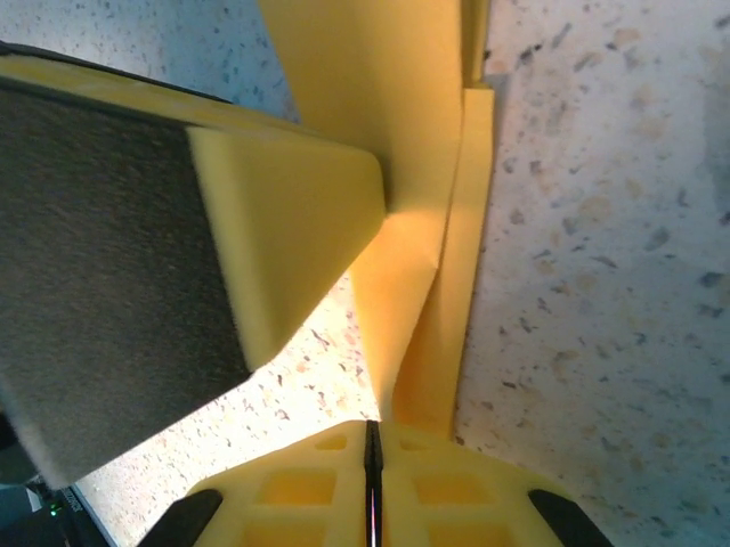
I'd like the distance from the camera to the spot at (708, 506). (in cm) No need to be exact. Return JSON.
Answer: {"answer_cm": 6}
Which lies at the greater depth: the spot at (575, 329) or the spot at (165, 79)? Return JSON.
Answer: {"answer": "spot at (165, 79)"}
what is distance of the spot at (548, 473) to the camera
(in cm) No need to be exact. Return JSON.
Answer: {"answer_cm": 8}
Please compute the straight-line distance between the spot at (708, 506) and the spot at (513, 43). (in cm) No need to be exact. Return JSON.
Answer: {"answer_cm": 7}
